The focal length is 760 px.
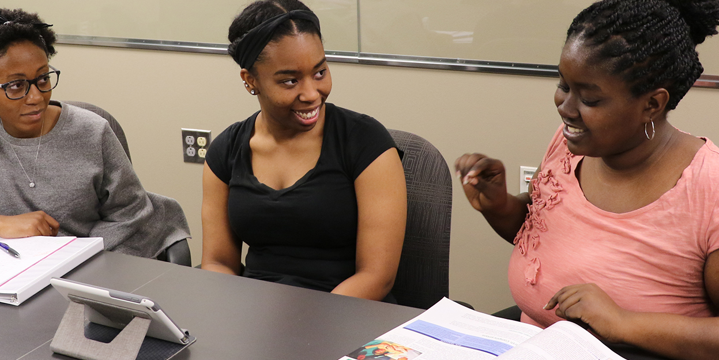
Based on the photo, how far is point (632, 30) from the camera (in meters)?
1.32

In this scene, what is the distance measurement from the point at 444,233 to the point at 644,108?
2.08 feet

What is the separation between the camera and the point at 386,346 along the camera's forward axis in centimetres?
124

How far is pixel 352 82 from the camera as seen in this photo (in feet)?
9.29

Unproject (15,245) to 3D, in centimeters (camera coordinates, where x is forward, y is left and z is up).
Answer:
(172, 79, -15)

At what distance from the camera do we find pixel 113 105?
3333 millimetres

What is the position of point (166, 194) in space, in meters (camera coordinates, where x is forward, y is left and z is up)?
(3.33, 0.85, -0.07)

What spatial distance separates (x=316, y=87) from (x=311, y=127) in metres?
0.11

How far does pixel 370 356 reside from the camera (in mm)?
1206

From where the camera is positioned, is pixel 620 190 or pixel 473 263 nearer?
pixel 620 190

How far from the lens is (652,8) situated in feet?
4.43

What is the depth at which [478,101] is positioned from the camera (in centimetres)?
262

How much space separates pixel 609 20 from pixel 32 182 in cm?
147

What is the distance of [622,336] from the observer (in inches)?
47.5

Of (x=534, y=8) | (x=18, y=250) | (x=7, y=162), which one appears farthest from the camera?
(x=534, y=8)

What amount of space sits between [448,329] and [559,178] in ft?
1.53

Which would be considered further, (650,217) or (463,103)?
(463,103)

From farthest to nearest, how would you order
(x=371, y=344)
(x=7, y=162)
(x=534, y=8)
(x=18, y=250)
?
(x=534, y=8), (x=7, y=162), (x=18, y=250), (x=371, y=344)

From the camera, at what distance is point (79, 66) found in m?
3.35

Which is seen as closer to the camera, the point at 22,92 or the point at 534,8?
the point at 22,92

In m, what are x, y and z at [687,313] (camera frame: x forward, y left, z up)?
(1.37, -0.59, -0.24)

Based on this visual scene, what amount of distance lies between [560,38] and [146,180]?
1.87 m

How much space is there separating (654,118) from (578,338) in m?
0.43
